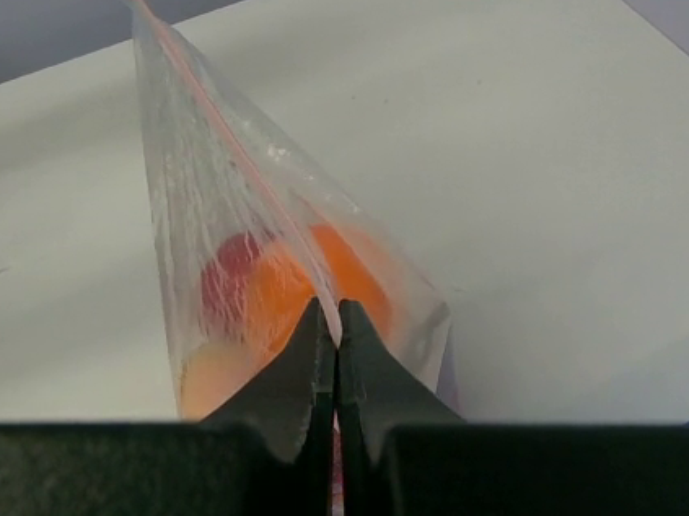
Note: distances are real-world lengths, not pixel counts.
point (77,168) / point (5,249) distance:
10.3 cm
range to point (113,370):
48.5 cm
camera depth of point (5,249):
57.2 cm
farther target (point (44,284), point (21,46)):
Point (21,46)
